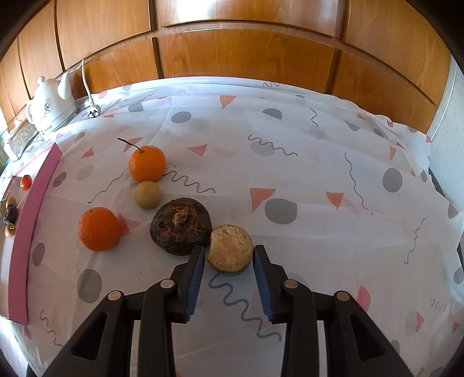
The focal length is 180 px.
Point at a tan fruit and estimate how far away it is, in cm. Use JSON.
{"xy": [230, 249], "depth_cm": 10.9}
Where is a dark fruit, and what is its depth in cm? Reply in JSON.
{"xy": [180, 229], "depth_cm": 12.0}
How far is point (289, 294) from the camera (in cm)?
6.9
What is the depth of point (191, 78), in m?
0.31
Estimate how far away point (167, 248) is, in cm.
11.9
